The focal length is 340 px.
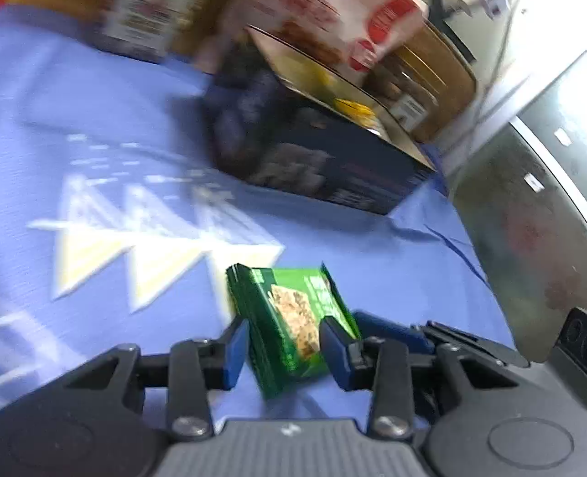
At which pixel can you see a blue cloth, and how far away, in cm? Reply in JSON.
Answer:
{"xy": [8, 137], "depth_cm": 13.0}

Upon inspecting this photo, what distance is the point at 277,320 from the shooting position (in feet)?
0.51

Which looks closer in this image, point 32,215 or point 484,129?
point 32,215

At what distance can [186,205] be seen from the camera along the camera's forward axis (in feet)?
0.65

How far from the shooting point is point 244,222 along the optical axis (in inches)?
8.72

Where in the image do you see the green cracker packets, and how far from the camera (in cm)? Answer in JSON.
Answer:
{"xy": [291, 324], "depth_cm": 16.0}

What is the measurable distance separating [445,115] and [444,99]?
0.05 m

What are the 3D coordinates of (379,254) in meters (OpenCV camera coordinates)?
(0.080, 0.014, 0.310)

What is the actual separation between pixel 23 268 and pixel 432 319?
1.070ft

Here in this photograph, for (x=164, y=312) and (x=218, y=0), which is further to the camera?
(x=218, y=0)

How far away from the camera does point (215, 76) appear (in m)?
0.28

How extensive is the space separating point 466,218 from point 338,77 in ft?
1.52

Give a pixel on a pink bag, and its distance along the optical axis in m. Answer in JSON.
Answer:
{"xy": [328, 1], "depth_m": 0.317}

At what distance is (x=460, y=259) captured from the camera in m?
0.47

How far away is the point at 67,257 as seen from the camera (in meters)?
0.13

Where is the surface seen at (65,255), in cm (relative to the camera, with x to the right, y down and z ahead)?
(-10.3, 0.7, 12.8)

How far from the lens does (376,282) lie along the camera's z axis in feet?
0.92

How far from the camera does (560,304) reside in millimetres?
481

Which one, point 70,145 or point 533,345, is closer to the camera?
point 70,145

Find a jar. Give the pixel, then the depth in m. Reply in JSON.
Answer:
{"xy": [159, 1], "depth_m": 0.240}

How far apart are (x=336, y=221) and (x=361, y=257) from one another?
1.51 inches

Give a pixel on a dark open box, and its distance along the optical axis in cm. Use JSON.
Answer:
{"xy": [319, 160], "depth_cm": 25.4}
